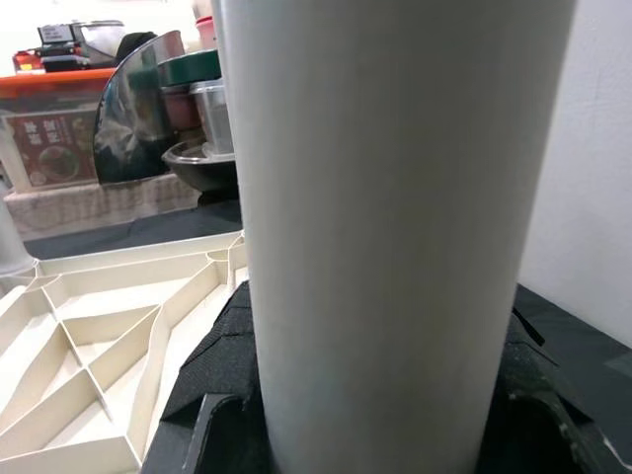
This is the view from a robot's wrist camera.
### What's the depth to the surface at (554, 224)?
39.3 cm.

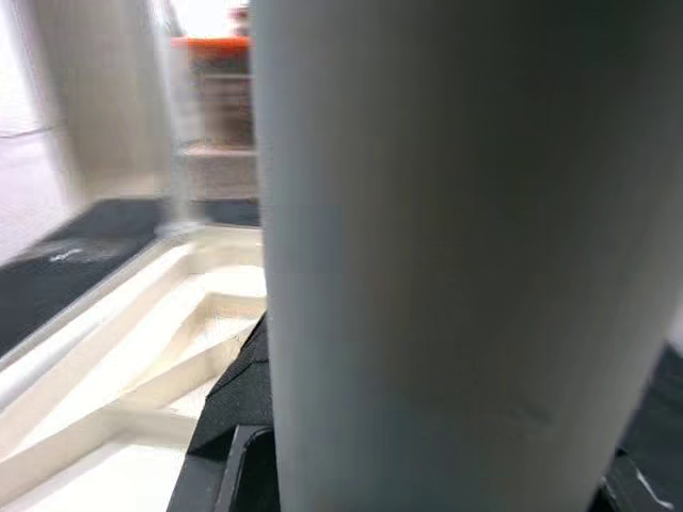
### What's the depth to the surface at (370, 150)?
4.3 cm.

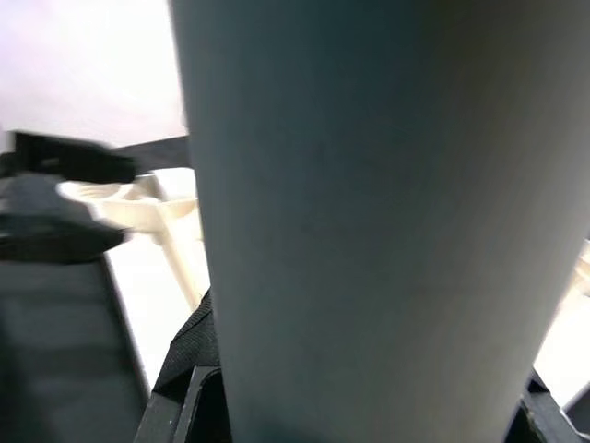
### What's the depth to the surface at (373, 174)?
3.9 cm.

